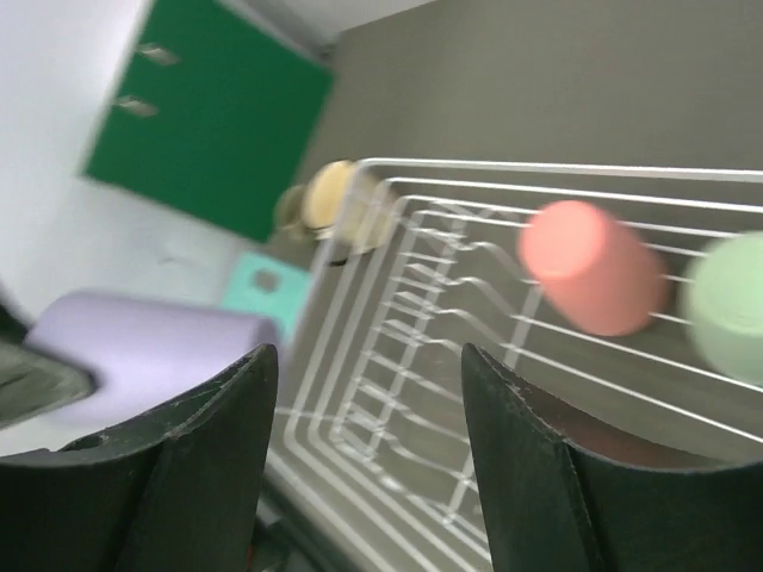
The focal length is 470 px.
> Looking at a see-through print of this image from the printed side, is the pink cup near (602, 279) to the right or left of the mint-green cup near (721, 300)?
left
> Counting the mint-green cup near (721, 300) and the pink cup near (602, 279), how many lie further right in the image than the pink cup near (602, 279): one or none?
one
